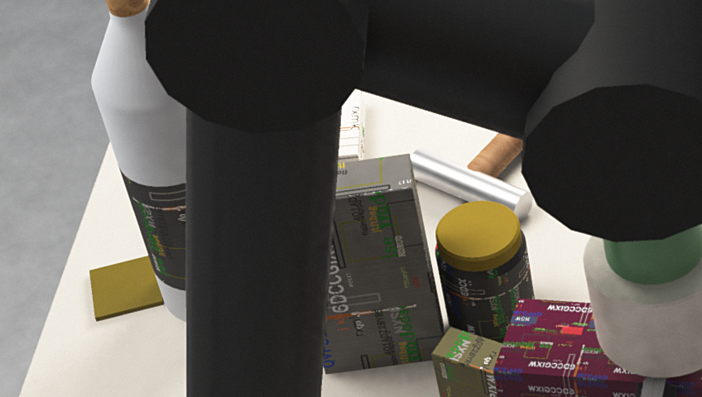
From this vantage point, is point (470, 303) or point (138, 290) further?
point (138, 290)

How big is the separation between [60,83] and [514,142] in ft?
4.791

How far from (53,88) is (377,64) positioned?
2.064 m

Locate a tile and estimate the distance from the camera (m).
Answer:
(124, 288), 1.642 m

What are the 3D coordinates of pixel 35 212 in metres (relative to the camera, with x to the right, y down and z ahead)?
(-0.443, 0.019, 2.803)

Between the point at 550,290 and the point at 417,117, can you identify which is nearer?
the point at 550,290

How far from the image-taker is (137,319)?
63.78 inches

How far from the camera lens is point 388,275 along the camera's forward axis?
1469 millimetres

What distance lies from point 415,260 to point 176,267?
0.686 ft

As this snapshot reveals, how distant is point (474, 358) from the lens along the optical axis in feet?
4.674

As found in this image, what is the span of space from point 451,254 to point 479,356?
0.090 m

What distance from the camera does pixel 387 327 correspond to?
4.945 ft

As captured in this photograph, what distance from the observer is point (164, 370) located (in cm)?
157.4

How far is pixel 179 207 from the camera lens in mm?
1512

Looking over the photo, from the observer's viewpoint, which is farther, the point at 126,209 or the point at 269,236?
the point at 126,209

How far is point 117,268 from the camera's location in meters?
1.661

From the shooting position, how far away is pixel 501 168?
5.439 feet

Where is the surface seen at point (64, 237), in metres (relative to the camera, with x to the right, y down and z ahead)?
(-0.396, 0.054, 2.755)
